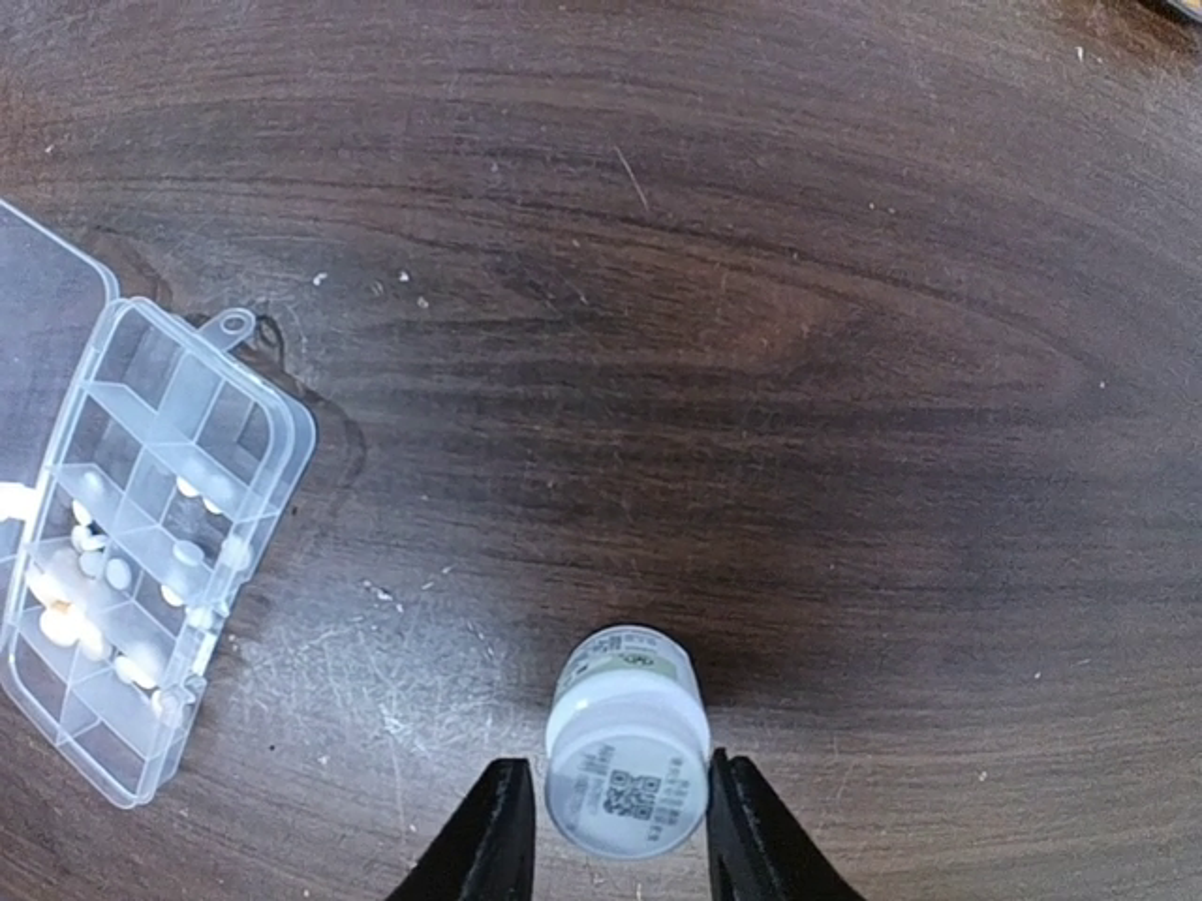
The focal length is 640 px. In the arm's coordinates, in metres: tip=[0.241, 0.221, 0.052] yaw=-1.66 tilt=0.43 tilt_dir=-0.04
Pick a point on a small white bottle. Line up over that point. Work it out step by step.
Small white bottle: at (630, 742)
Spot straight below the gripper: (620, 786)
Offset right in the picture ≈ 0.002 m
Offset up in the picture ≈ 0.010 m
Picture right, in the arm's axes = (cos(yaw), sin(yaw)) = (cos(-1.66), sin(-1.66)) = (-0.089, -0.996)
Picture up, in the arm's axes = (-sin(yaw), cos(yaw)) = (0.996, -0.089)
Move = offset right × picture right + offset up × picture up = 0.002 × (-0.089, -0.996) + 0.010 × (0.996, -0.089) = (0.010, -0.003) m
Target = tip + move = (0.241, 0.221) + (0.010, -0.003) = (0.251, 0.218) m
Distance to move = √(0.010² + (-0.003)²) = 0.010 m
Lined up before moving (within 0.02 m)? 0.010 < 0.02, so yes
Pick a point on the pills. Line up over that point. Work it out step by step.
Pills: at (123, 573)
Spot straight below the gripper: (620, 786)
Offset right in the picture ≈ -0.130 m
Offset up in the picture ≈ 0.025 m
Picture right, in the arm's axes = (cos(yaw), sin(yaw)) = (cos(-1.66), sin(-1.66)) = (-0.089, -0.996)
Picture up, in the arm's axes = (-sin(yaw), cos(yaw)) = (0.996, -0.089)
Move = offset right × picture right + offset up × picture up = -0.130 × (-0.089, -0.996) + 0.025 × (0.996, -0.089) = (0.036, 0.127) m
Target = tip + move = (0.241, 0.221) + (0.036, 0.127) = (0.277, 0.348) m
Distance to move = √(0.036² + 0.127²) = 0.132 m
Lined up before moving (within 0.02 m)? 0.132 ≥ 0.02, so no
